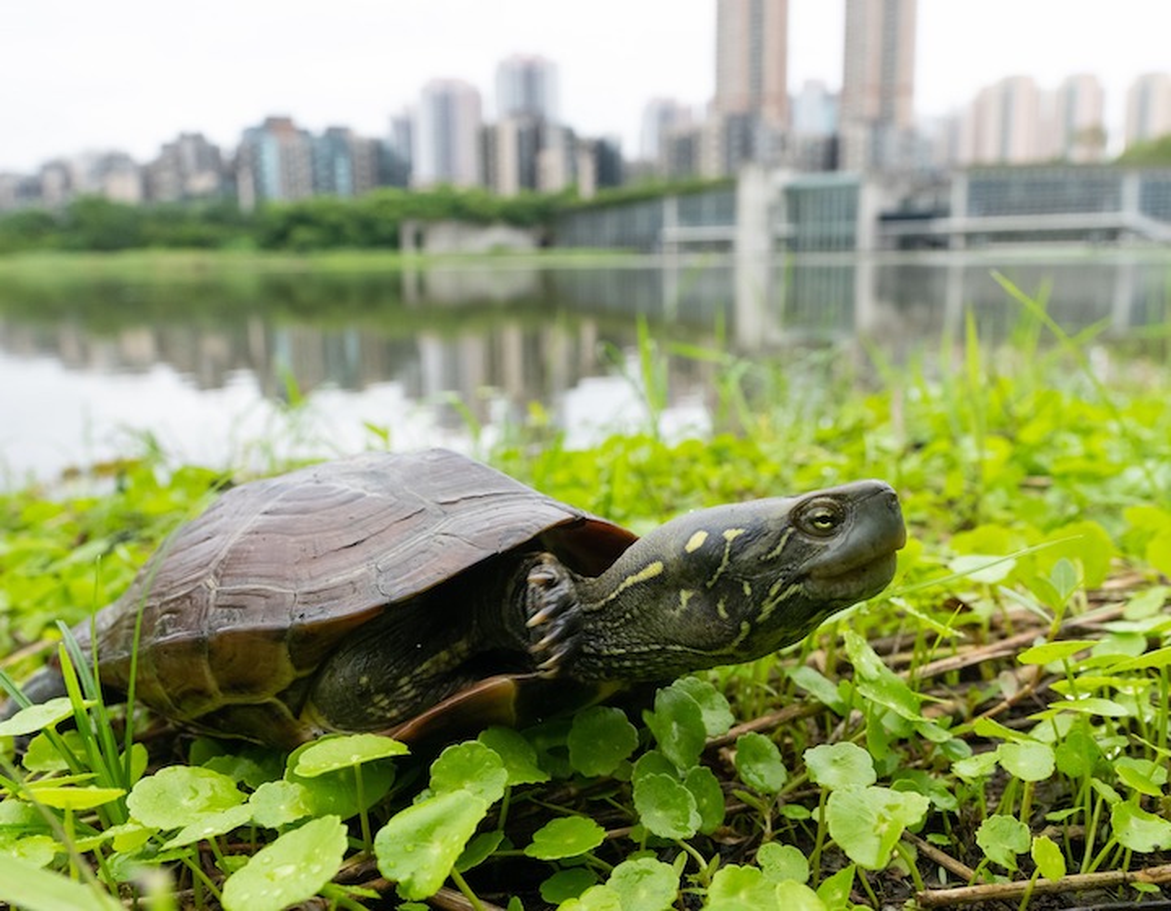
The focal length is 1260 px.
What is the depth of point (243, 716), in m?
0.342
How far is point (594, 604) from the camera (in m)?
0.340
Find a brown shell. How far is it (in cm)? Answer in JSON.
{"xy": [317, 571], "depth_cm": 34.1}
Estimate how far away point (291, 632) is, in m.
0.340
